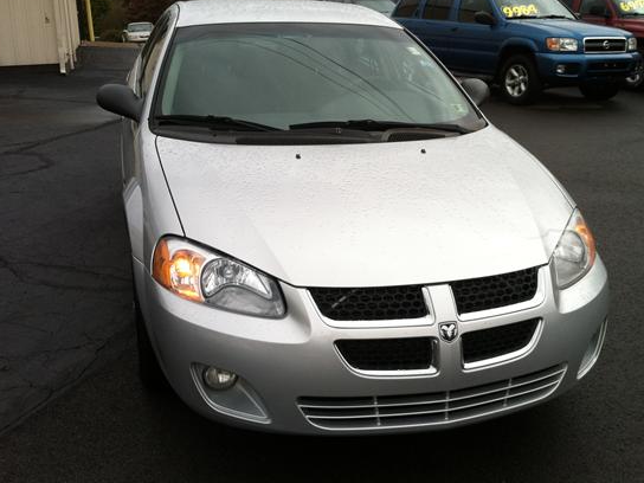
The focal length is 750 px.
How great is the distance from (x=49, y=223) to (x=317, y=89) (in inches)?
112

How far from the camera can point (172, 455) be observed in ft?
9.75

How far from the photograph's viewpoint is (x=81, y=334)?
400 cm

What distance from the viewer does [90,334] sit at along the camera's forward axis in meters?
4.00

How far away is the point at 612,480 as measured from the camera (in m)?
2.80

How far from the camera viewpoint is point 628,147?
8.94 m

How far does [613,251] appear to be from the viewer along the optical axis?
5.23 metres

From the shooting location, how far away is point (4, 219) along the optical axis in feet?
19.3

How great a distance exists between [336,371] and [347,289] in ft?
0.89

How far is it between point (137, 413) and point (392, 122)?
184 centimetres

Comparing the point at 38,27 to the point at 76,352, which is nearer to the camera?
the point at 76,352

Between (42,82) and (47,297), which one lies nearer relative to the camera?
(47,297)

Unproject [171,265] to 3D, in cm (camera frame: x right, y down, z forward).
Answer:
(-54, 9, 269)

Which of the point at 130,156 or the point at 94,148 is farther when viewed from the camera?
the point at 94,148

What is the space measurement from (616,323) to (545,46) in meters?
8.10

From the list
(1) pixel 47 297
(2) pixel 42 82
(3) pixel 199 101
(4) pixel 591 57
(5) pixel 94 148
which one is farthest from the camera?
(2) pixel 42 82

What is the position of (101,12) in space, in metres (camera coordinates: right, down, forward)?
(-12.90, -13.39, 44.01)

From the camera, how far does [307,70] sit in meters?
4.02

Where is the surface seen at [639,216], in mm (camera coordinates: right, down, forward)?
(2616, -209, 6120)

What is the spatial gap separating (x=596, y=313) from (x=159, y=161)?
189cm

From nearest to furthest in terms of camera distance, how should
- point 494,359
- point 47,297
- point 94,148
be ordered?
point 494,359
point 47,297
point 94,148

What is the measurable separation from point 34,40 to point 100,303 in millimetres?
13508

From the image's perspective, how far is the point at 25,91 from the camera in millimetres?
13193
